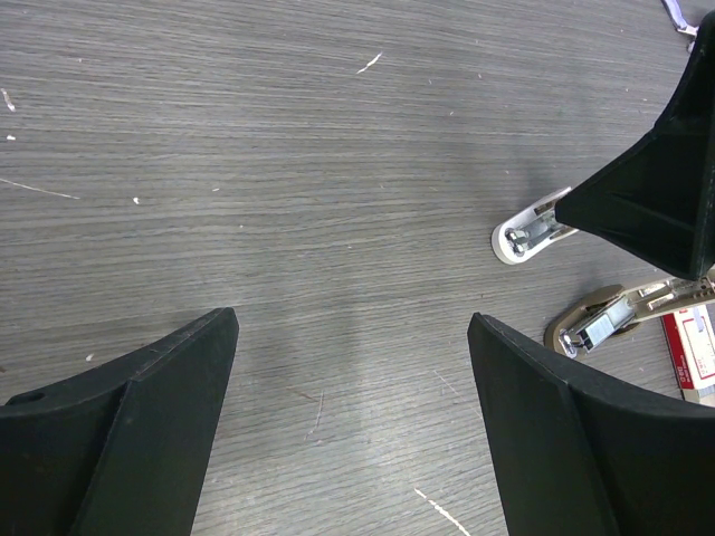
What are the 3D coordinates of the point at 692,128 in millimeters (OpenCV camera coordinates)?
(121, -51, 156)

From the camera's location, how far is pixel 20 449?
0.05m

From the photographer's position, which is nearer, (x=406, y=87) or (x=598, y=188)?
(x=598, y=188)

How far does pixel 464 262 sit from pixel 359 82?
0.13 m

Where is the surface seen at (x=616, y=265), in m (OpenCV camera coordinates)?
(0.188, -0.003, 0.315)

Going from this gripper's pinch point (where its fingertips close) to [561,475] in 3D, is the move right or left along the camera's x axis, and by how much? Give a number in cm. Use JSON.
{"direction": "right", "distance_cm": 4.1}

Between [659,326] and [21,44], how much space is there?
42.2cm

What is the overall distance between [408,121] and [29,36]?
0.20 m

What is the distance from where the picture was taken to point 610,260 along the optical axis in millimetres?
314

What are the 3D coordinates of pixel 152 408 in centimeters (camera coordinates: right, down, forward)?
(-4.2, 2.8, 8.9)

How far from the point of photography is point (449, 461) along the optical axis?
0.779 feet

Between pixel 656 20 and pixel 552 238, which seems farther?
pixel 656 20

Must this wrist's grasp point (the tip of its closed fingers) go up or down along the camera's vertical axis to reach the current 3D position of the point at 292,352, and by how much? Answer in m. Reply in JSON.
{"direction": "down", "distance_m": 0.024}

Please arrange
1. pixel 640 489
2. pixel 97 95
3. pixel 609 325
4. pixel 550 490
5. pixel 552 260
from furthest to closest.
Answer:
pixel 552 260 → pixel 609 325 → pixel 97 95 → pixel 550 490 → pixel 640 489

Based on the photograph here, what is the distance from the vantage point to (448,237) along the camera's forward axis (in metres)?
0.27

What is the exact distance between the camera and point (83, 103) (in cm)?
20.3

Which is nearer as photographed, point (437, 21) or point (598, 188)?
point (598, 188)

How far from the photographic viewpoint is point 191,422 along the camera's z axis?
0.11 metres

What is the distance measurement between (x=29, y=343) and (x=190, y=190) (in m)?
0.09

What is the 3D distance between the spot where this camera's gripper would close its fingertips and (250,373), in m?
0.08

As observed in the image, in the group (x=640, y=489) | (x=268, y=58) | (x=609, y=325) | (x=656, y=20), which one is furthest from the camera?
(x=656, y=20)

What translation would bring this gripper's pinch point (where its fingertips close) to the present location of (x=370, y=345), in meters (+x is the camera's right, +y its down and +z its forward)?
(0.009, 0.023, 0.084)

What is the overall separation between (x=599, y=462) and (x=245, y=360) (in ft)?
0.55

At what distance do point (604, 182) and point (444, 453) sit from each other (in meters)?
0.16

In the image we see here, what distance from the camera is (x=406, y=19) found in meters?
0.28

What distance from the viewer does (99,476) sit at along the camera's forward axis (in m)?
0.07

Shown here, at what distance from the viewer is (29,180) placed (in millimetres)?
189
